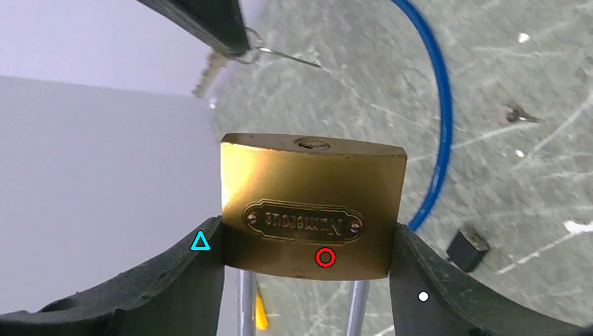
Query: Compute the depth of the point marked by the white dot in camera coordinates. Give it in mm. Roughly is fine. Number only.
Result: 89
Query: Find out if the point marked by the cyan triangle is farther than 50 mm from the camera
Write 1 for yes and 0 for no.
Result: 1
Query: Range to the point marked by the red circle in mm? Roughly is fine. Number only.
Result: 135
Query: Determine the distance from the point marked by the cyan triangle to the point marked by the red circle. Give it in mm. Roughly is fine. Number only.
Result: 40
